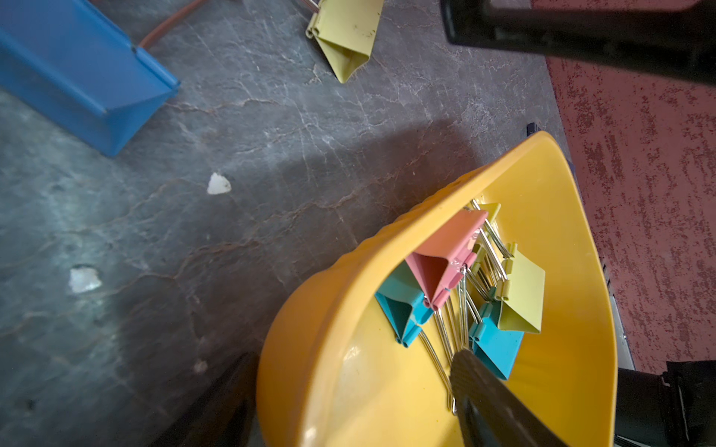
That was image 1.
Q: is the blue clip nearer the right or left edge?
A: right
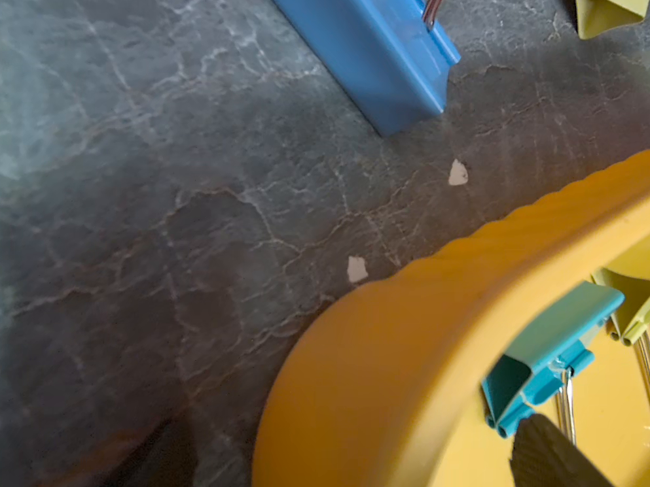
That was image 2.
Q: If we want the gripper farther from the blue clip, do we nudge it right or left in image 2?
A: left
